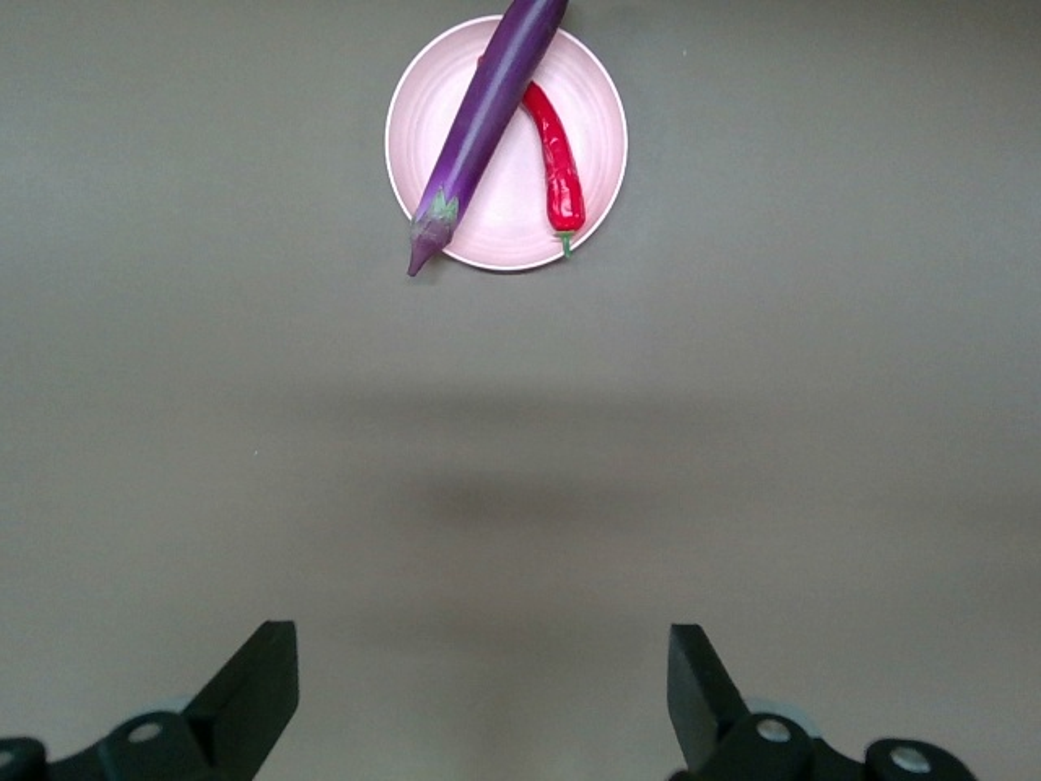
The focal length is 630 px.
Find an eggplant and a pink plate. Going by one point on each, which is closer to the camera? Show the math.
Eggplant: at (522, 36), depth: about 47.8 cm
Pink plate: at (505, 235), depth: about 54.2 cm
Compare the depths: 47.8 < 54.2
Closer: eggplant
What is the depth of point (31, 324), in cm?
56.6
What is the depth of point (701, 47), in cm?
51.7
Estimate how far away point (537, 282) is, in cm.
55.3
